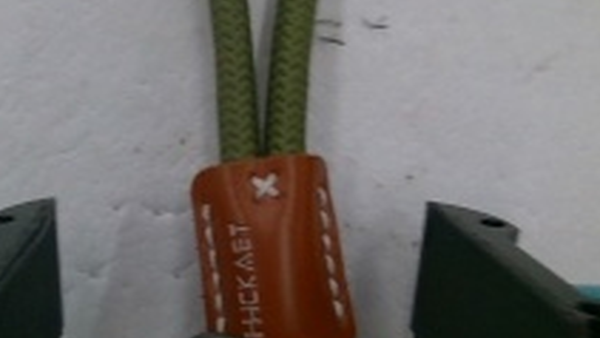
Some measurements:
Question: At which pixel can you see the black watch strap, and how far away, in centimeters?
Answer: This image doesn't seem to have a black watch strap in it.

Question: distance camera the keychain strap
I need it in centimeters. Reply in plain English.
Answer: In this image, the depth of the keychain strap is roughly 9.6 centimeters.

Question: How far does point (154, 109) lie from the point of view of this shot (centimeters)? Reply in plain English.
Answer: Judging by eye, point (154, 109) is 10.9 centimeters from the camera.

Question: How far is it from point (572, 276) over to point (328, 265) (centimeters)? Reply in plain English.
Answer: Taking depth into account, point (572, 276) and point (328, 265) are 4.6 centimeters apart.

